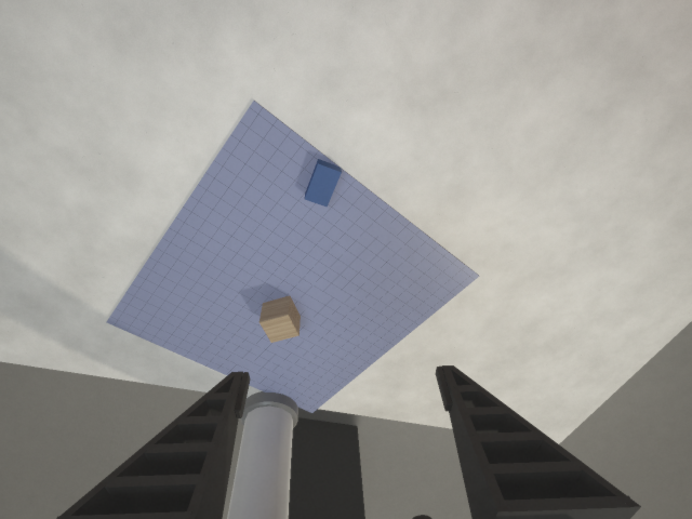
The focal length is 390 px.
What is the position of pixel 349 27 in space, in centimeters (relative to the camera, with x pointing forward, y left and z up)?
(34.1, -0.3, 20.3)

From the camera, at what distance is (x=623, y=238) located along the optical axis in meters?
0.483

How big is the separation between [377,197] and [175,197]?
0.220m

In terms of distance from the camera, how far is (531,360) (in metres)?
0.603

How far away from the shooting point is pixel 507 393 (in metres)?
0.646

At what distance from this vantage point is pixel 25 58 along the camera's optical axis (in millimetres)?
341

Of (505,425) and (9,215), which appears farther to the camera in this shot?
(9,215)

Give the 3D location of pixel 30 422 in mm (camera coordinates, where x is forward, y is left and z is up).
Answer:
(2056, 1667, -861)

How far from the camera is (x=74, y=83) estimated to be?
0.354 meters

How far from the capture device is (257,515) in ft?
1.487

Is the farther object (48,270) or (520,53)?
(48,270)

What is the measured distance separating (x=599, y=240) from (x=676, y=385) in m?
2.402

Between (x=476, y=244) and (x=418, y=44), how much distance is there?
0.236 meters

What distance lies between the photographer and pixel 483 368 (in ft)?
1.993

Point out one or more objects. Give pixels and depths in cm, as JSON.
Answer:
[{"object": "block", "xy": [322, 183], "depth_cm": 40.2}]

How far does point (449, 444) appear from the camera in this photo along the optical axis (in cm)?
239.6

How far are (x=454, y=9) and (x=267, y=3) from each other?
161 mm

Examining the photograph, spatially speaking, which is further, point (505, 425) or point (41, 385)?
point (41, 385)
